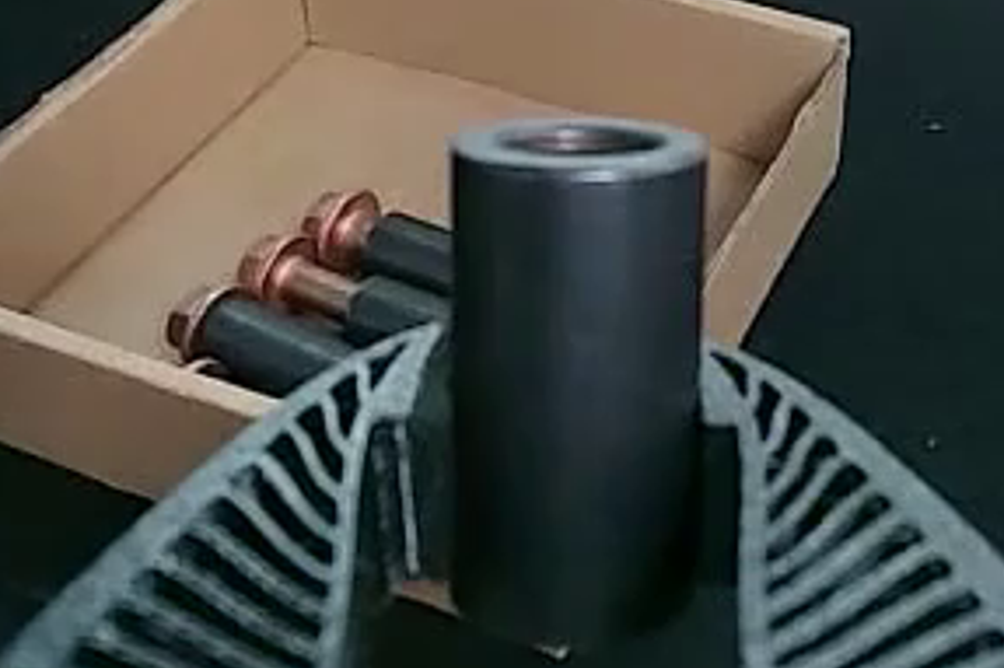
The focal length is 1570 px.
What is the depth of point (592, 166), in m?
0.12
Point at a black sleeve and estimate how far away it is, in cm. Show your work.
Position in the image: (575, 340)
Endpoints: (568, 656), (581, 121)
Apparent size = √((581 - 568)² + (656 - 121)²) = 535 px
Physical size ≈ 4.2 cm
Depth = focal length × physical size / apparent size = 1570 × 4.2 / 535 = 12.3 cm
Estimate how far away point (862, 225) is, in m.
0.39
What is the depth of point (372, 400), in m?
0.12
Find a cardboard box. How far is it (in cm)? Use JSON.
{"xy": [103, 187], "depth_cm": 36.9}
